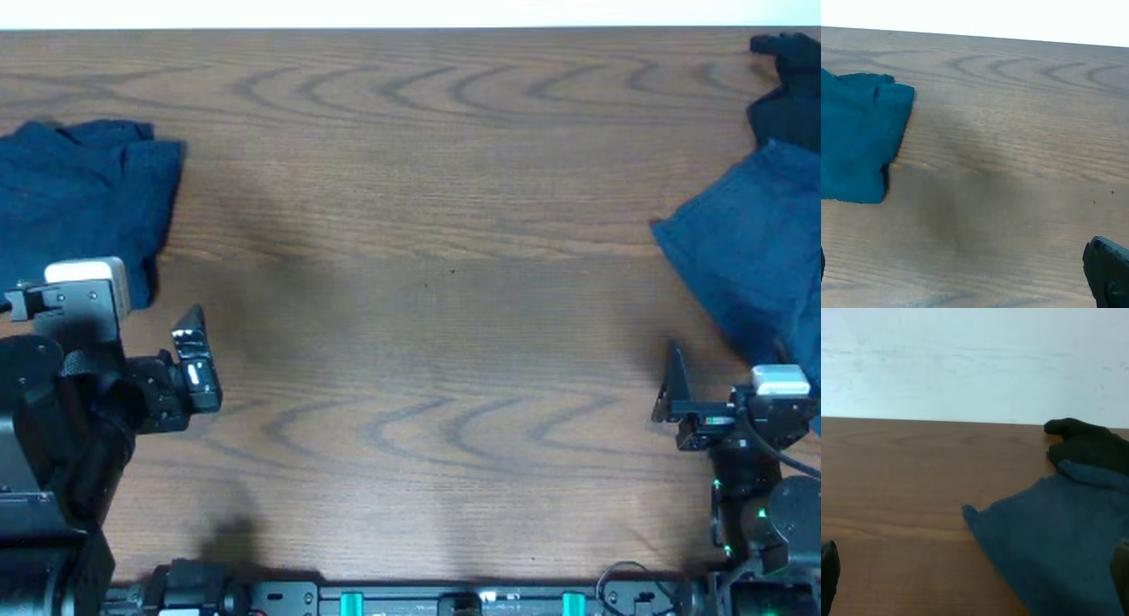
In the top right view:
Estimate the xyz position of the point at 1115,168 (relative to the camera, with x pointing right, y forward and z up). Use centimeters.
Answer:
(24.1, 49.4, -2.6)

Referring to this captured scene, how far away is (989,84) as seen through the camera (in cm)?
56.7

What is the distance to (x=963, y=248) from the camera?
0.40 metres

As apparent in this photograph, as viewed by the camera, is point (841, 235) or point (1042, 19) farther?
point (1042, 19)

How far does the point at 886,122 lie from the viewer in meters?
0.45

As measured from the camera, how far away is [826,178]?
38.4cm

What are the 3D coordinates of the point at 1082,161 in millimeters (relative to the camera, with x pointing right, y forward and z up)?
(185, 496, -13)

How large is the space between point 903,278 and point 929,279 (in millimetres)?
35

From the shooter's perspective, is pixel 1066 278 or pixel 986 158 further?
pixel 986 158

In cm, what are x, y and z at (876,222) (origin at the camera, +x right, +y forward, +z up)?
(-14.9, 40.7, -10.4)

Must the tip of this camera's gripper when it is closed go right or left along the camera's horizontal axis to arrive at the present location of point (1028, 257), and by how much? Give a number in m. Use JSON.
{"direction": "right", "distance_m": 0.084}

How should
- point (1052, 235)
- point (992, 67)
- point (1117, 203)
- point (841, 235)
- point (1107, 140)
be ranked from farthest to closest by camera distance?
point (992, 67) → point (1107, 140) → point (1117, 203) → point (1052, 235) → point (841, 235)

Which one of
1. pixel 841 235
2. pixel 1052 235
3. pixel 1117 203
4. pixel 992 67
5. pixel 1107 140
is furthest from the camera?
pixel 992 67

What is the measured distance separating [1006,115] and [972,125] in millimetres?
68

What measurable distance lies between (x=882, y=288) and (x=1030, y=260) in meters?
0.21

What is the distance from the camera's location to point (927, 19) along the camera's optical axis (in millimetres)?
605

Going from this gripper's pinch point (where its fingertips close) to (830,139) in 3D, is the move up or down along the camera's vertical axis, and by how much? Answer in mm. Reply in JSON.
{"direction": "up", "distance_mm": 57}

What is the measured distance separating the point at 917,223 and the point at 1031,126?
26.9cm

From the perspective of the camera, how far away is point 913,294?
366 millimetres

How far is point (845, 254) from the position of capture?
0.38 meters

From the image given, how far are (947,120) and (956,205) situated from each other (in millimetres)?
163

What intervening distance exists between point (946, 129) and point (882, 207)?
0.18m

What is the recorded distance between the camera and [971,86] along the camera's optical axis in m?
0.56

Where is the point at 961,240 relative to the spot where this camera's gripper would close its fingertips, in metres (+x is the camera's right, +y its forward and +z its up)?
(-0.012, 0.313, -0.093)

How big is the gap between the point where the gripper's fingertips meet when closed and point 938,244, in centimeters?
32.5

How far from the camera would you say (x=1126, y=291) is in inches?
3.06

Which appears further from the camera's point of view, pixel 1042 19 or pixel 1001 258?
pixel 1042 19
